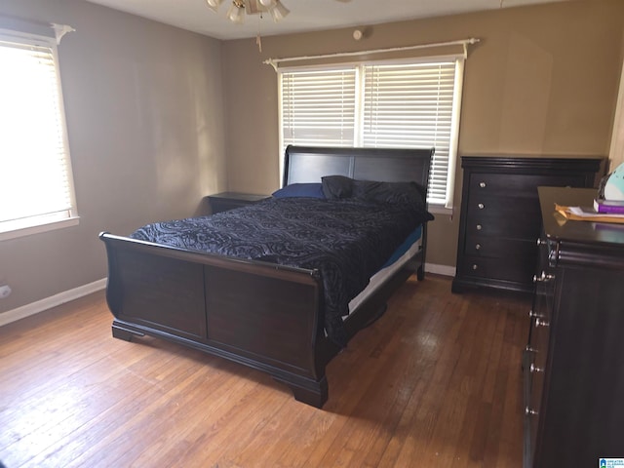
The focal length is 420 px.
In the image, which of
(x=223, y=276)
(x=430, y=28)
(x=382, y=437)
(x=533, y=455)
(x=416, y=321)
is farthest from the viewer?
(x=430, y=28)

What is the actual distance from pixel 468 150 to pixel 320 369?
2675 millimetres

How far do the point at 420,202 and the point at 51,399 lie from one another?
9.86ft

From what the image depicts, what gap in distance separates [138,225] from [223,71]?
83.2 inches

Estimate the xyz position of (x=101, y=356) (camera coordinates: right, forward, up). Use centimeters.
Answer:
(-134, 269, -78)

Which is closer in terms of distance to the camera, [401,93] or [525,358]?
[525,358]

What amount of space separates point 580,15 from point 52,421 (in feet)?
14.7

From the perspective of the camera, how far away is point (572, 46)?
3.39 meters

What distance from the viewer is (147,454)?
6.17 ft

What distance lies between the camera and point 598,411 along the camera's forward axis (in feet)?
4.15

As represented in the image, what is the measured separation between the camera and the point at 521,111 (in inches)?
144

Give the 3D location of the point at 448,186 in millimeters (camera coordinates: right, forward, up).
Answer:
(1313, 4074, 457)

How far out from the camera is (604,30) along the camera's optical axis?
10.7ft

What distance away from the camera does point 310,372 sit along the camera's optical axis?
218 centimetres

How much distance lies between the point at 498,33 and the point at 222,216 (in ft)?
9.17

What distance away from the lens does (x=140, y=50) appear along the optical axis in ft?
12.9

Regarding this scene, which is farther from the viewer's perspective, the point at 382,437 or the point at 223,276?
the point at 223,276

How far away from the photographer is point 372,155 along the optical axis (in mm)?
4176

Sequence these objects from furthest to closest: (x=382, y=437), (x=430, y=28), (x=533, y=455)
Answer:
(x=430, y=28), (x=382, y=437), (x=533, y=455)

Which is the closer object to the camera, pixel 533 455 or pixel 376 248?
pixel 533 455

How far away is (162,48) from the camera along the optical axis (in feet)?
13.6

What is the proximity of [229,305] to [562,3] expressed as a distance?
11.4 ft

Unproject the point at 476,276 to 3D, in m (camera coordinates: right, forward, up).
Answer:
(1.42, 3.65, -0.37)
